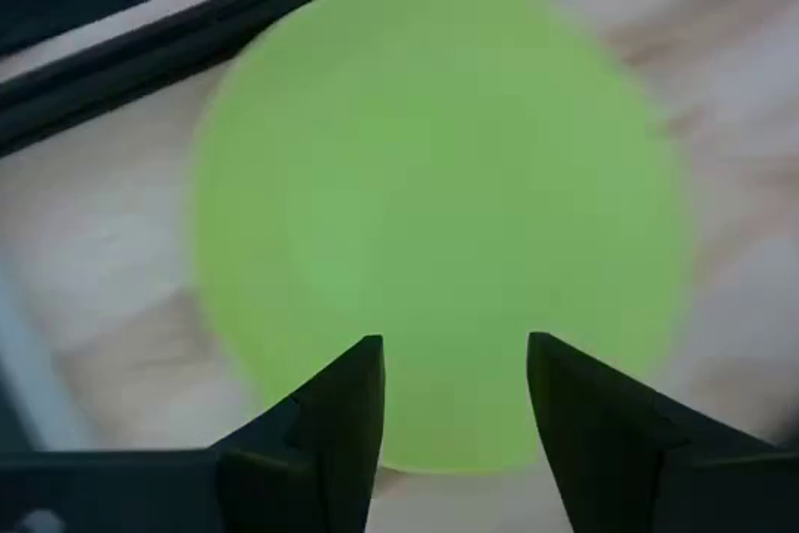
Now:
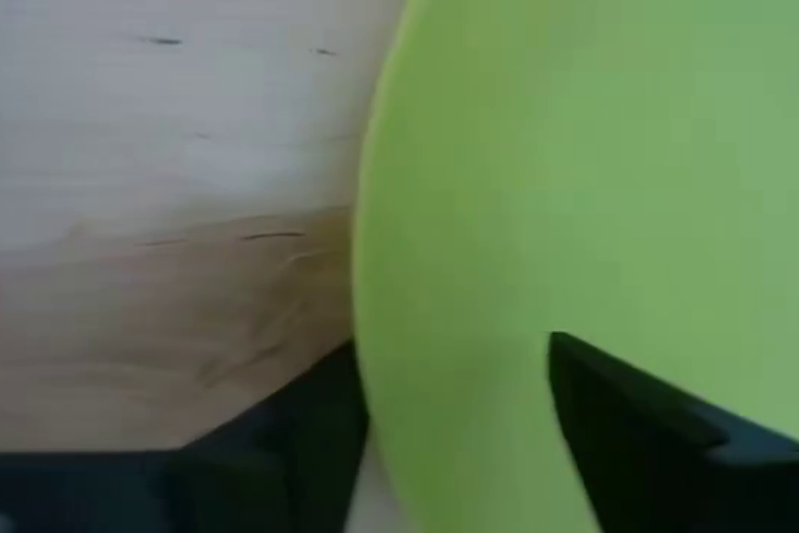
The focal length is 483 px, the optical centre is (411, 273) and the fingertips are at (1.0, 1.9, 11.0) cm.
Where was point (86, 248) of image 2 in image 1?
[114, 322]
